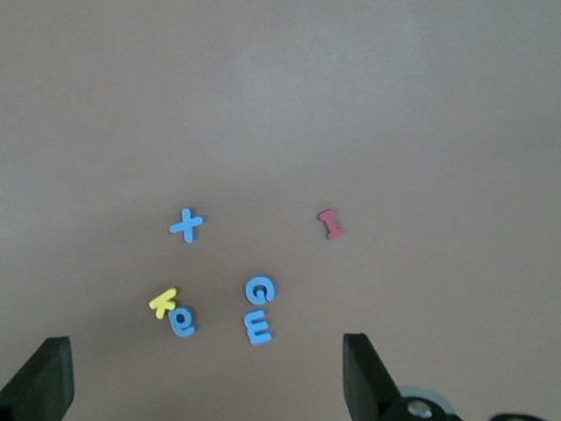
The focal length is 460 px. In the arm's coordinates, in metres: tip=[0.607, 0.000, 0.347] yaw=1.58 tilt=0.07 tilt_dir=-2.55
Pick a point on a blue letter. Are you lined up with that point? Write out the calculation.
Blue letter: at (258, 290)
Going straight down, the gripper lands at: (238, 210)
Gap right in the image: about 0.021 m
Gap up in the image: about -0.089 m
Image right, in the arm's axes = (cos(yaw), sin(yaw)) = (cos(1.58), sin(1.58)) = (-0.009, 1.000)
Image up, in the arm's axes = (-sin(yaw), cos(yaw)) = (-1.000, -0.009)
Move = gap right * image right + gap up * image up = 0.021 * (-0.009, 1.000) + (-0.089) * (-1.000, -0.009) = (0.089, 0.022) m
Goal = tip + move = (0.607, 0.000) + (0.089, 0.022) = (0.696, 0.022) m
Distance to move = sqrt(0.089^2 + 0.022^2) = 0.092 m
Lined up (within 0.02 m)? 0.092 >= 0.02, so no
